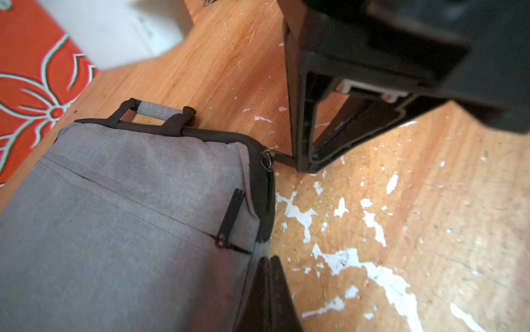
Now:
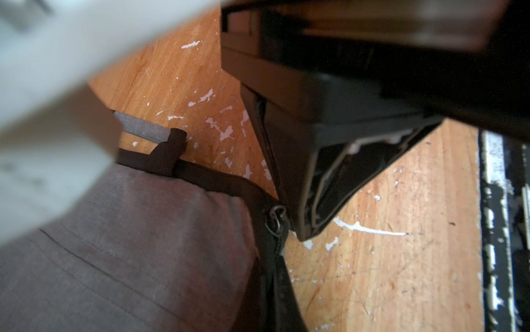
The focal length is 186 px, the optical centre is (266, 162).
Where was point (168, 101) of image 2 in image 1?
[257, 99]
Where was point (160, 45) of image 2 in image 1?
[256, 38]
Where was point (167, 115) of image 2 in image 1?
[254, 115]
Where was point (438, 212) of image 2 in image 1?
out of view
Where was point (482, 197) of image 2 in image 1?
out of view
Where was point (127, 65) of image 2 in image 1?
[220, 53]
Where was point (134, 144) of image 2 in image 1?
hidden
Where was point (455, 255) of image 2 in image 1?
out of view
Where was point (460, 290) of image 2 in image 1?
out of view
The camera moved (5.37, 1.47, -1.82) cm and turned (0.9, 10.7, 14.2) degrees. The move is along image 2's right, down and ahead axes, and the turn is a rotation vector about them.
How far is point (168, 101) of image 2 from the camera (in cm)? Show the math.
Match in image 1: (257, 99)
Lens distortion: small
Without the rotation = (257, 99) rotated by (-0.9, -10.7, -14.2) degrees = (206, 109)
Parallax in x = 206 - 168 = 38 px
Pixels from centre = 206 - 266 = -60 px
Depth = (focal length * move right - pixels from centre * move ahead) / parallax = (186 * 5.37 - (-60) * (-1.82)) / 38 = (998.82 - 109.2) / 38 = 889.62 / 38 = 23.4 cm
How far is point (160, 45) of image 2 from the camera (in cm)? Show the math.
Match in image 1: (256, 38)
Lens distortion: small, but non-square pixels can throw off triangulation
Depth by eye ~ 26.6 cm
